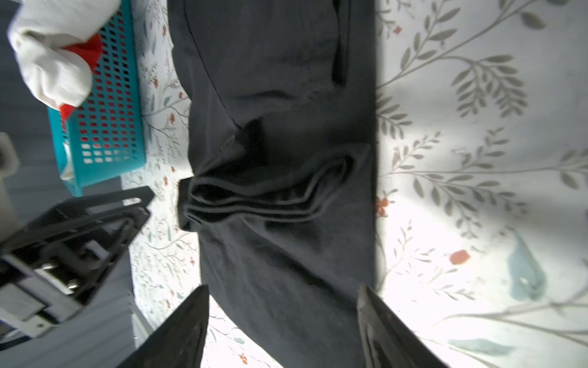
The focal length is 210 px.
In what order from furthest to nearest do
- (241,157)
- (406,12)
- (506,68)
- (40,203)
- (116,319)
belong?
1. (116,319)
2. (40,203)
3. (241,157)
4. (406,12)
5. (506,68)

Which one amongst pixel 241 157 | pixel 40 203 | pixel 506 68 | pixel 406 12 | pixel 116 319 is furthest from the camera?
pixel 116 319

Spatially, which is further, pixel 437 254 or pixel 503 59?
pixel 437 254

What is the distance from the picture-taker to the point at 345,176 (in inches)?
5.18

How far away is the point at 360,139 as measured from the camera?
0.13 m

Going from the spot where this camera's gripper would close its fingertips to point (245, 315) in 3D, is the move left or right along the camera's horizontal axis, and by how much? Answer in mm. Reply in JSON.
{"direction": "left", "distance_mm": 34}

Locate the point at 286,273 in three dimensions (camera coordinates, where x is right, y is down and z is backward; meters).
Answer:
(0.002, 0.070, -0.165)

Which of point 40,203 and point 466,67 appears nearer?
point 466,67

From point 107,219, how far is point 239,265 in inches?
4.80

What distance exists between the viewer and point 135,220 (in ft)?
0.63

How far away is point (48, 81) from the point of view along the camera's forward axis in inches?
9.78

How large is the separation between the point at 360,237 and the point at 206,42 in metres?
0.20

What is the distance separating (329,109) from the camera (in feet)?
0.46

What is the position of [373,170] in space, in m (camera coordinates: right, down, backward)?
(0.059, -0.005, -0.136)

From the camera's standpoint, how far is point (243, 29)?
6.32 inches

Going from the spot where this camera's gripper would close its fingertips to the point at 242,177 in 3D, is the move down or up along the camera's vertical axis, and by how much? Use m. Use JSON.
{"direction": "up", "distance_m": 0.052}

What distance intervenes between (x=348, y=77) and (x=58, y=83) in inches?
13.76

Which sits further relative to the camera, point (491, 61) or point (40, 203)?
point (40, 203)

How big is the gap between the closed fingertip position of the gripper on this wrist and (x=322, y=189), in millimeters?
62

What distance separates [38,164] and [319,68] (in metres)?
0.68

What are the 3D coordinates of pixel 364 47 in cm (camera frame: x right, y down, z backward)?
(4.8, -7.3, -12.3)

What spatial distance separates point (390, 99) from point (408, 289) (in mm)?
112

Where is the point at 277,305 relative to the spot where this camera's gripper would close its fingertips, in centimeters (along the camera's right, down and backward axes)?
(-0.4, 4.6, -7.3)

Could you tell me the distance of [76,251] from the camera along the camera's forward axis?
17.3cm

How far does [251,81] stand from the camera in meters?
0.17

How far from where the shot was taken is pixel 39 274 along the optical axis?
0.495 feet

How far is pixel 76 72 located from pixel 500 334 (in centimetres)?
44.7
